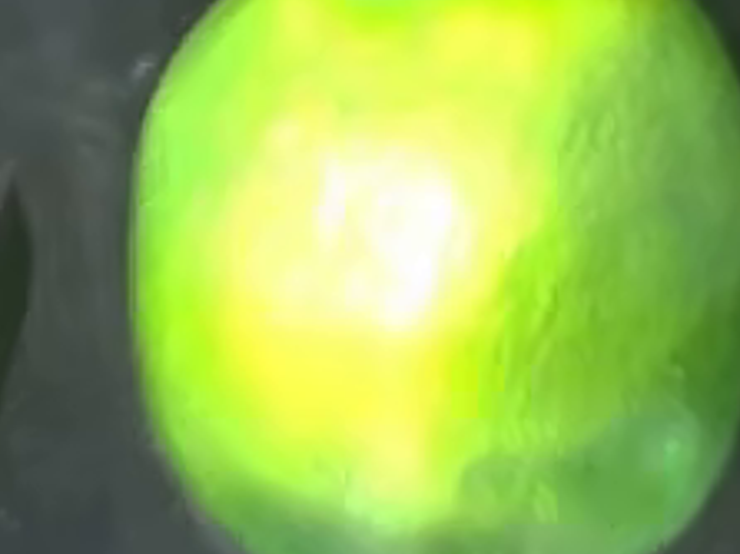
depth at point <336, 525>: 3.9 inches
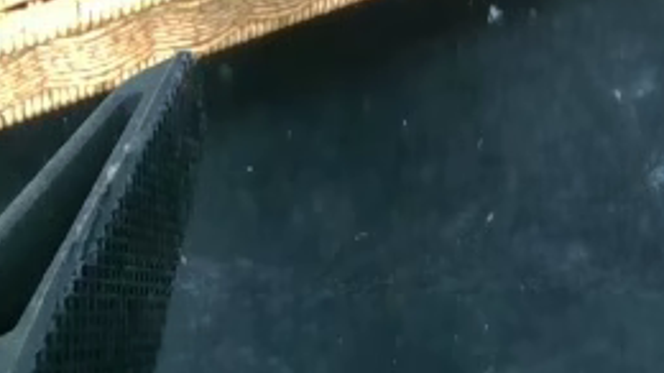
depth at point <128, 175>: 3.9 inches
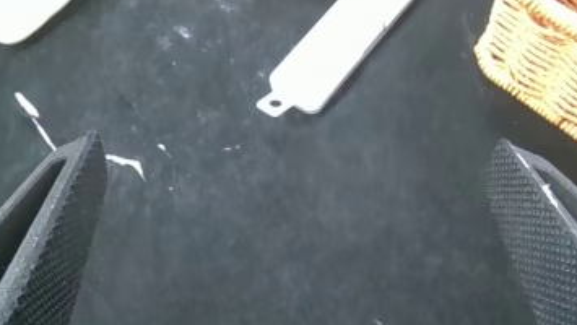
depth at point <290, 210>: 11.5 inches
